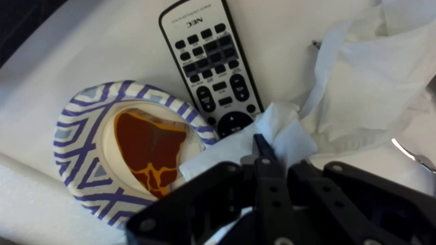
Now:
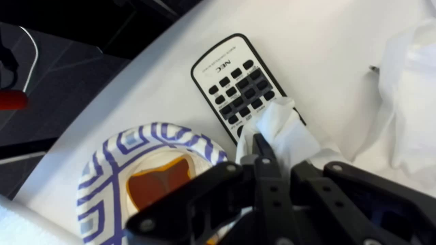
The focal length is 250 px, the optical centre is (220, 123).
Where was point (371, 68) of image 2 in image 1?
[313, 43]
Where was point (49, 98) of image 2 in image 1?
out of view
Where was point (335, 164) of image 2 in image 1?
on the gripper
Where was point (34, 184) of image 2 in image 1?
out of view
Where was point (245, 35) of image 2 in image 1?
out of view
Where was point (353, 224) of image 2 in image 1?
on the gripper
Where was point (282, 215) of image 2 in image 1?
on the gripper
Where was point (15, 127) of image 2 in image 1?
out of view
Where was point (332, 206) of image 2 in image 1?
on the gripper
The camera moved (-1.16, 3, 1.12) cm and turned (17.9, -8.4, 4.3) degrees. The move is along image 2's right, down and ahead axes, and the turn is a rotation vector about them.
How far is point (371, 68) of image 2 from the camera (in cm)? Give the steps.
Same point in image 1: (313, 43)
Lens distortion: small
With the camera's turn undone = (313, 43) rotated by (-17.9, 8.4, -4.3) degrees = (348, 113)
Disparity in y = 113 − 68 = 45 px
Pixels from centre = 113 − 123 = -10 px
Depth = (focal length × move down − pixels from centre × move ahead) / disparity = (250 × 3 − (-10) × 1.12) / 45 = (750 − (-11.2)) / 45 = 761.2 / 45 = 16.9 cm
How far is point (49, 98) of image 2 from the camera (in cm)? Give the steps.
Same point in image 1: out of view, so can't triangulate
Estimated depth ≈ 115.2 cm
